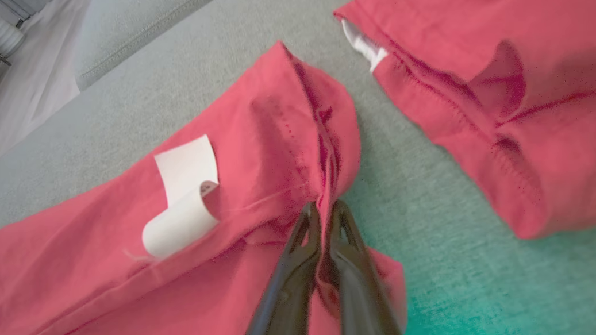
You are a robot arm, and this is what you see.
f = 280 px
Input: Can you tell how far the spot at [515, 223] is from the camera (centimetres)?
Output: 8.5 centimetres.
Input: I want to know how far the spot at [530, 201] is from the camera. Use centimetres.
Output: I'd say 8.3 centimetres.
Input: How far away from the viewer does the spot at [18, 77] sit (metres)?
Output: It's 2.060 metres away.
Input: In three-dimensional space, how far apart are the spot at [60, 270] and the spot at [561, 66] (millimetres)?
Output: Close to 210 millimetres.
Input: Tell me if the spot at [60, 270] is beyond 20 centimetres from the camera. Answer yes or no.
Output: no
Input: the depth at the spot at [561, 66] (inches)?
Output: The depth is 2.8 inches.
